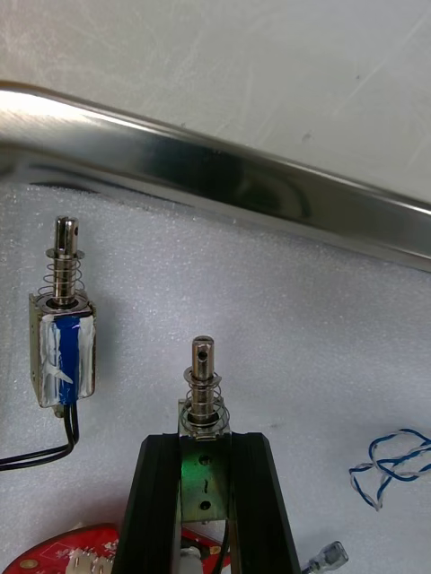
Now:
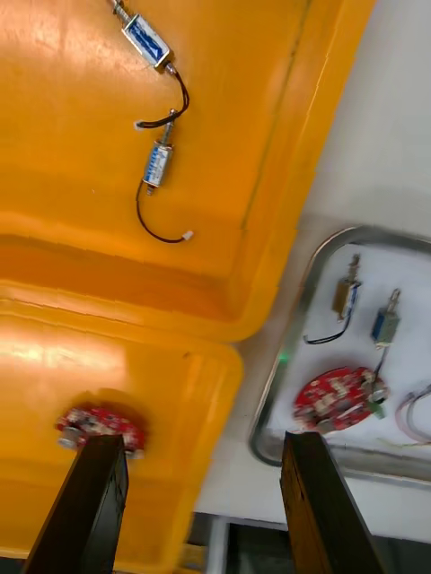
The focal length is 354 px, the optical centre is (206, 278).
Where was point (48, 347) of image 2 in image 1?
out of view
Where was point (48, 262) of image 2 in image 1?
out of view
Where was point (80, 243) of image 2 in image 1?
out of view
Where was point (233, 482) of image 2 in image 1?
out of view
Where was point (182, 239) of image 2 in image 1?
out of view
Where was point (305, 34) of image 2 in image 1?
out of view
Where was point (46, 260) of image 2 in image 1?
out of view
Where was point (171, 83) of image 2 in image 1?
out of view
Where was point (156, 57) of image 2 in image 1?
out of view
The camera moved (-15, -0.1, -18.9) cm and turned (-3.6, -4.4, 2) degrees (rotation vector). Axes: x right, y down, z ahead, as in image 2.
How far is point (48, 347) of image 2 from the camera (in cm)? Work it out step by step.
Same point in image 1: out of view, so can't triangulate
Depth by eye ≈ 32.9 cm
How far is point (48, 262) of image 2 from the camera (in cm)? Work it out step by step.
Same point in image 1: out of view, so can't triangulate
Depth by eye ≈ 26.5 cm
